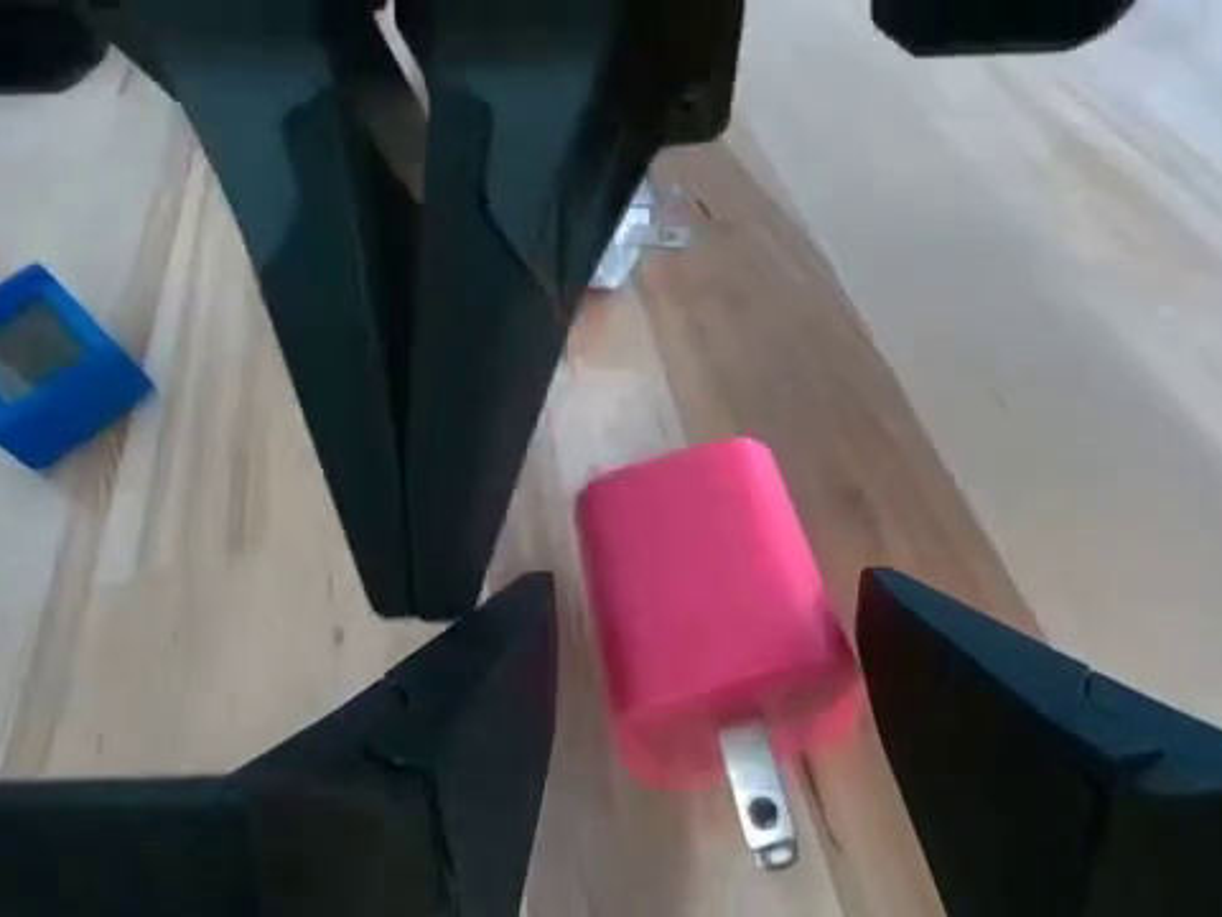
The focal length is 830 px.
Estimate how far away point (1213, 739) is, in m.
0.063
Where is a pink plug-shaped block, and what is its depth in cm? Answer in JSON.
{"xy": [703, 599], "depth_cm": 10.6}
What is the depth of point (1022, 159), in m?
0.195
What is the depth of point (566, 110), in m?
0.077
